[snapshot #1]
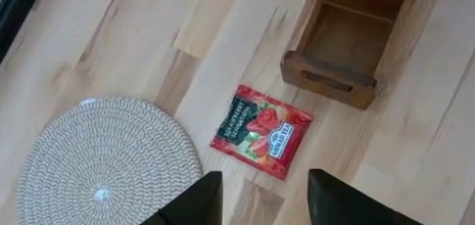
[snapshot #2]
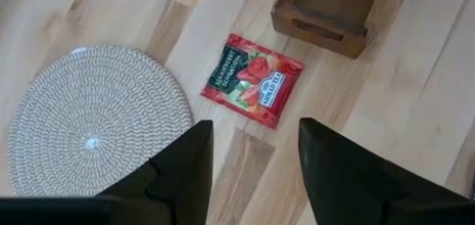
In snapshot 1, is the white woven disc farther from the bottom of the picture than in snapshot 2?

No

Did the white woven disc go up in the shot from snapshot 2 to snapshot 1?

No

